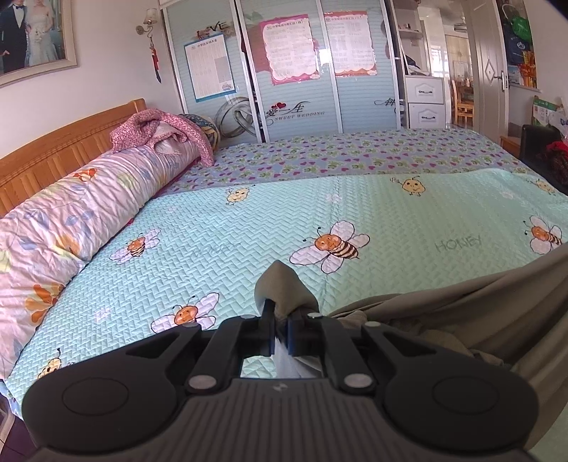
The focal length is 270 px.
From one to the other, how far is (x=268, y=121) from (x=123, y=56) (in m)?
1.426

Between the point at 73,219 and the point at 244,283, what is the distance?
61.3 cm

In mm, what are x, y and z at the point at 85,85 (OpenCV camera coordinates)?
(-1217, -970, 1102)

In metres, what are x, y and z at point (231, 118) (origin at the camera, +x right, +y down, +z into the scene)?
(-0.447, -1.158, 2.289)

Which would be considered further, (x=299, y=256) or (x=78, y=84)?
(x=78, y=84)

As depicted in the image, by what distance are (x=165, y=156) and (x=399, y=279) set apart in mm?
1079

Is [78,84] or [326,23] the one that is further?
[326,23]

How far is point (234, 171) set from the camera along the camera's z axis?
114.2 centimetres

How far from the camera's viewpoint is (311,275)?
494 millimetres

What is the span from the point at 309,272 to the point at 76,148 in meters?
1.372

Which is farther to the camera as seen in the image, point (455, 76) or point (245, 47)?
point (455, 76)

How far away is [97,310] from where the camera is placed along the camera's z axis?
0.508m

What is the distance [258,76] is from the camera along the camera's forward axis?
201.9cm

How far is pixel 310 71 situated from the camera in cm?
193.6

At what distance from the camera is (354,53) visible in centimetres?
178.0

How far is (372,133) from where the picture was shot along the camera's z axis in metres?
1.324

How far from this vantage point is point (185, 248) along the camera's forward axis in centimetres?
66.6

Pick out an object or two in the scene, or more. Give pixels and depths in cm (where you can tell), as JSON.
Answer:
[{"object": "bee-print quilt", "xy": [249, 227], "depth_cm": 69.0}, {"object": "wooden headboard", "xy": [53, 156]}]
